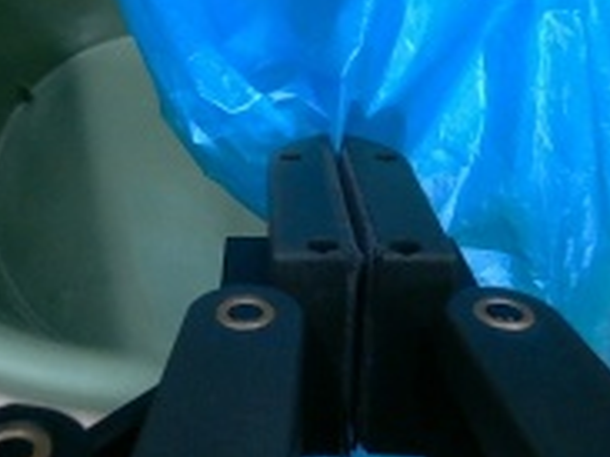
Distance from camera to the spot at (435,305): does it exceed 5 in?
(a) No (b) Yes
(a) No
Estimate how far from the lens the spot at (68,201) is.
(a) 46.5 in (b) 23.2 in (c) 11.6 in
(c) 11.6 in
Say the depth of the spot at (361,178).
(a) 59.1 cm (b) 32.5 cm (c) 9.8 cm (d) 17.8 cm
(c) 9.8 cm
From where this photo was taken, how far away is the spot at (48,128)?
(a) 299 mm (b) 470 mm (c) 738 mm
(a) 299 mm
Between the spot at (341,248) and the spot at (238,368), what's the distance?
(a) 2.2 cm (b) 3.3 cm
(a) 2.2 cm
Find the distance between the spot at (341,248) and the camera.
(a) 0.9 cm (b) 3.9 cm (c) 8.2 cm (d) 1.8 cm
(c) 8.2 cm
